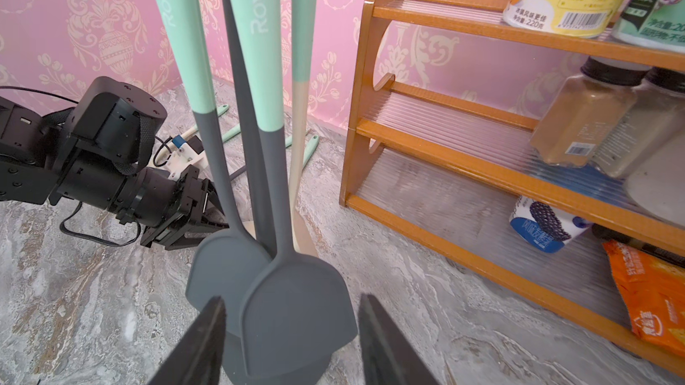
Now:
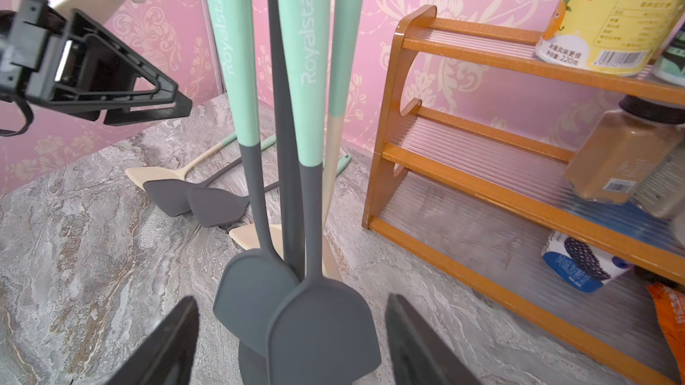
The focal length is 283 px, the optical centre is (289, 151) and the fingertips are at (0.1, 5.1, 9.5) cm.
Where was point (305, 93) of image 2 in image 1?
[256, 44]
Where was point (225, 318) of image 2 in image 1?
[197, 302]
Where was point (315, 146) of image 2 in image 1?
[274, 108]
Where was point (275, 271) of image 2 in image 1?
[247, 250]
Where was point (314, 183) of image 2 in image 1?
[277, 151]
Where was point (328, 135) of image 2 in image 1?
[293, 103]
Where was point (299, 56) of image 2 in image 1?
out of view
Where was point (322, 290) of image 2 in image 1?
[295, 265]
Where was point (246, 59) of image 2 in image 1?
[188, 9]
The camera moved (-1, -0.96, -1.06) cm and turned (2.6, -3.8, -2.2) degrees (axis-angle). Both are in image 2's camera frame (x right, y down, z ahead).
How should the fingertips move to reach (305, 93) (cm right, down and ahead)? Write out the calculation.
In image 1: (256, 44)
Lens distortion: small
Corrected for the turn = (256, 44) rotated by (-2.6, 3.8, 2.2) degrees = (279, 58)
Disparity in y = 58 - 93 = -35 px
Pixels from centre = 58 - 151 = -93 px
Depth = (focal length * move down - pixels from centre * move ahead) / disparity = (283 * (-0.96) - (-93) * (-1.06)) / (-35) = (-271.68 - 98.58) / (-35) = -370.26 / (-35) = 10.6 cm
Right of the camera: about 0.6 cm
Down from the camera: about -2.0 cm
Offset = (right, down, depth) - fingertips = (0.6, -2.0, 10.6) - (0.1, 5.1, 9.5) = (0.5, -7.1, 1.1) cm
Between the fingers? no
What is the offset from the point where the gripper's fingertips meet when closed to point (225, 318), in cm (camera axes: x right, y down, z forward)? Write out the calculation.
In image 1: (197, 302)
Lens distortion: small, but non-square pixels can throw off triangulation
Depth by eye: about 26.8 cm
Right of the camera: about -6.1 cm
Down from the camera: about 14.8 cm
Offset = (right, down, depth) - fingertips = (-6.1, 14.8, 26.8) - (0.1, 5.1, 9.5) = (-6.2, 9.7, 17.3) cm
Between the fingers? no
